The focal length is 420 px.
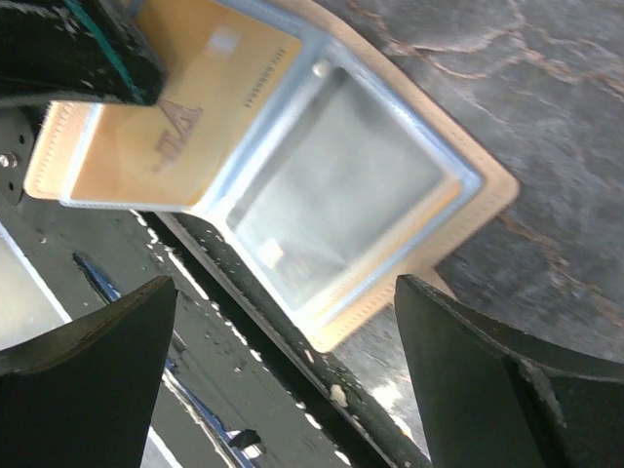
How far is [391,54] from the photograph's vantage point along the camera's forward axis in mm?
145

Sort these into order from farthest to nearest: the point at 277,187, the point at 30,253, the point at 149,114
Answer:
the point at 30,253
the point at 277,187
the point at 149,114

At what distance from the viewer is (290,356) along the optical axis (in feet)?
0.681

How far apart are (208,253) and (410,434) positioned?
125 millimetres

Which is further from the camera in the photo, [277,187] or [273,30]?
[277,187]

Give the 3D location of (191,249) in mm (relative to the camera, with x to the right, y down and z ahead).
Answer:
(-64, 8, 218)

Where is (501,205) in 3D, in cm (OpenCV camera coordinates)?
(6.1, -0.9, 13.9)

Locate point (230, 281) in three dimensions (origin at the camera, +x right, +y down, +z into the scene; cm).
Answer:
(-4.2, 2.4, 21.2)

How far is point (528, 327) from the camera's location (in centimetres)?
14.4

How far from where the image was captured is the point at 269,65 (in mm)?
149

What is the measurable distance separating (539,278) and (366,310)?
0.062 m

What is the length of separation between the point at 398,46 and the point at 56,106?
0.363 feet

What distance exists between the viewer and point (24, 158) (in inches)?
10.18

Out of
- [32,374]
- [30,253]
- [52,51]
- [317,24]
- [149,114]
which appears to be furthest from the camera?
[30,253]

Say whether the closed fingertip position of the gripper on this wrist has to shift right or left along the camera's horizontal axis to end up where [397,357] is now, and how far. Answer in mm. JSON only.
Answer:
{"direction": "right", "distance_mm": 44}

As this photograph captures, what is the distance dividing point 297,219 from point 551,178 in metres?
0.091

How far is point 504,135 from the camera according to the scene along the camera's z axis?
0.134m

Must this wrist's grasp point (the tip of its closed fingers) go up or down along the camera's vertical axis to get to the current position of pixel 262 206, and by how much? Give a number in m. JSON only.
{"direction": "up", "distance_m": 0.030}

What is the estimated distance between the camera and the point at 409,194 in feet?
0.503

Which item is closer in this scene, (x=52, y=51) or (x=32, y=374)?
(x=32, y=374)

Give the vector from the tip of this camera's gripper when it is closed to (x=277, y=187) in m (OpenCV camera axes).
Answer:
(-0.005, -0.037, 0.026)

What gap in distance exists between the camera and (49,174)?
0.133 metres

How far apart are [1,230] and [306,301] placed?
10.68 inches

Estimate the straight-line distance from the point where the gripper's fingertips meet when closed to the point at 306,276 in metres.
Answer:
0.031

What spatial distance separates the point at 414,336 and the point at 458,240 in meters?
0.039

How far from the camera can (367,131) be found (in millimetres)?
155
